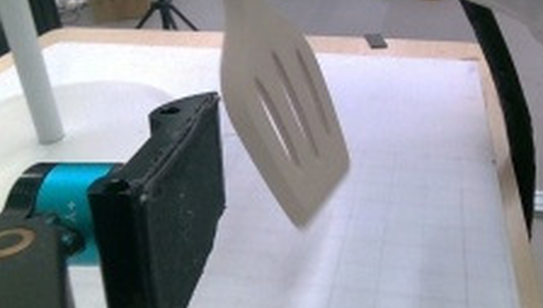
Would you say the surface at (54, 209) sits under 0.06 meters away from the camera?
No
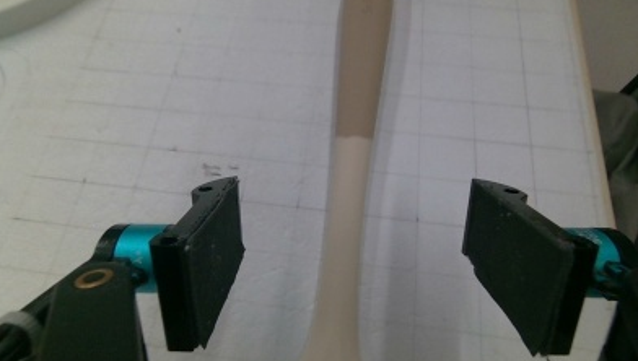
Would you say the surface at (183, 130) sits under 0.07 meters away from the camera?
No
